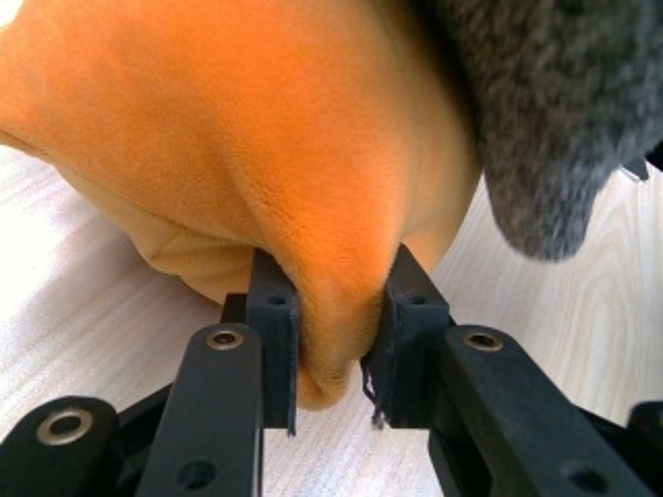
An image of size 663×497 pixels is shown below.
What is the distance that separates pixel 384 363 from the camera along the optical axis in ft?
0.27

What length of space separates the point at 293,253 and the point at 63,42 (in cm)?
5.1

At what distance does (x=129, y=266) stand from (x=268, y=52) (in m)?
0.10

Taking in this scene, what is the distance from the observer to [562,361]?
209 millimetres

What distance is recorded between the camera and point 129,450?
0.06 meters

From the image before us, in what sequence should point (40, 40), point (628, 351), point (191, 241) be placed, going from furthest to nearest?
point (628, 351) → point (191, 241) → point (40, 40)

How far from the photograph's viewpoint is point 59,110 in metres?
0.07

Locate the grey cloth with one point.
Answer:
[574,94]

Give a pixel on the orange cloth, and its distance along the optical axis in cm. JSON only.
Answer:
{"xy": [336, 311], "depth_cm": 8.2}

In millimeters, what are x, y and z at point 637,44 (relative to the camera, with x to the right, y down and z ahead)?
(43, -29, 68)

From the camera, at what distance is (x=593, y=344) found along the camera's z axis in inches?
8.84

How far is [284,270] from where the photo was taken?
82mm

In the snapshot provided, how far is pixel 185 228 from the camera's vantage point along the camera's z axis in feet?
0.30

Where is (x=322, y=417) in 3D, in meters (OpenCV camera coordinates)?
(-0.003, 0.055, 0.146)

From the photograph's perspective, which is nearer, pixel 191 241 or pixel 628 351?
pixel 191 241

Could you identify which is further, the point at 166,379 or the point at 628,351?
the point at 628,351

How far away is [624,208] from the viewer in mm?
319

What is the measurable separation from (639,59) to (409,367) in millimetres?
58

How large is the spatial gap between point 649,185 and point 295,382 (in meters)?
0.37
